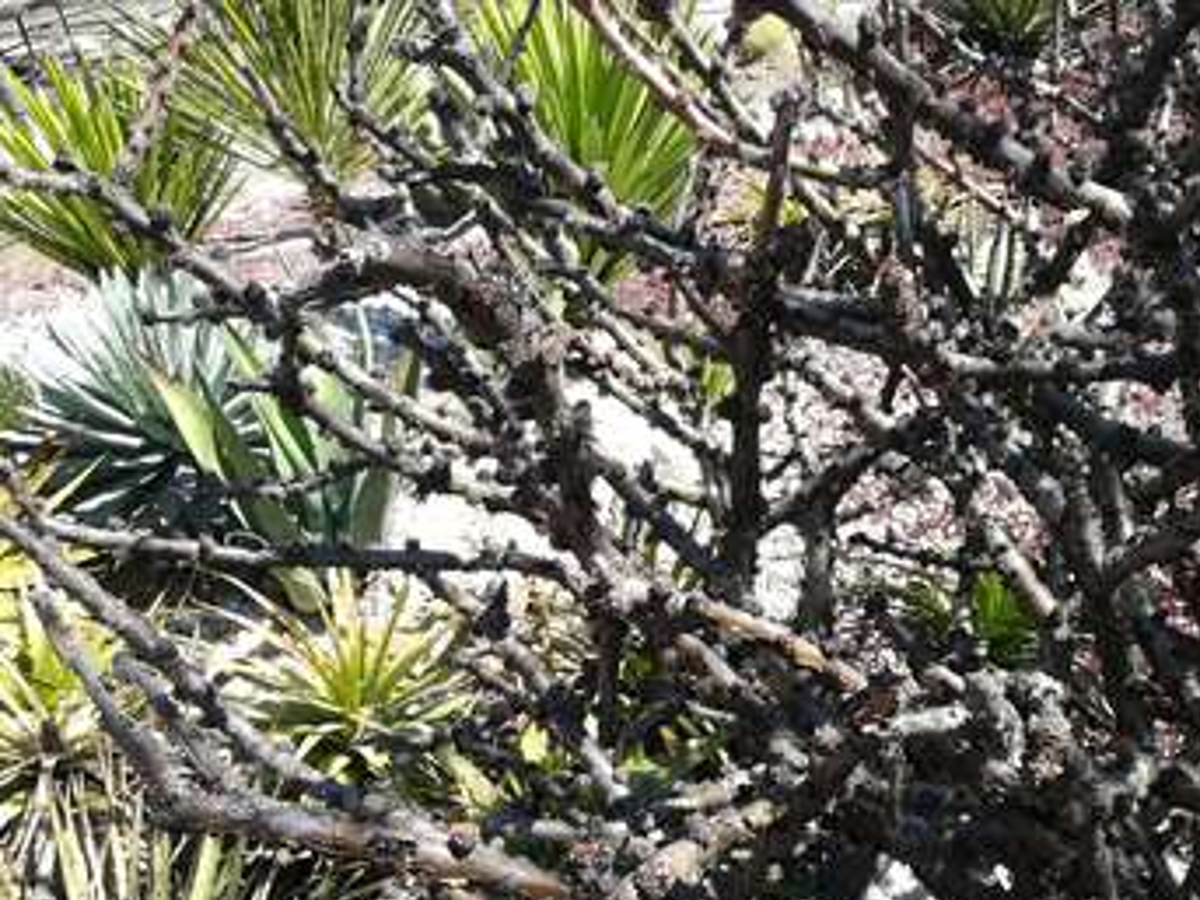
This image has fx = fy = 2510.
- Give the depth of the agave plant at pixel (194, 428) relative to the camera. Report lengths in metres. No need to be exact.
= 3.4
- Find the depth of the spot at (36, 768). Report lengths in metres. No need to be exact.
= 3.0
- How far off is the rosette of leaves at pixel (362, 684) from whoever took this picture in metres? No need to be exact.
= 3.0
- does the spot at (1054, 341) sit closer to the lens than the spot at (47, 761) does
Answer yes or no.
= Yes.
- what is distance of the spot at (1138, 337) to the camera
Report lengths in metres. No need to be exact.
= 1.9
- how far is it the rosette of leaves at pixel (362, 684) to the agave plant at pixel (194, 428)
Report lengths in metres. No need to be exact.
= 0.6
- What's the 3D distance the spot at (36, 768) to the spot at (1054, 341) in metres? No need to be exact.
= 1.6
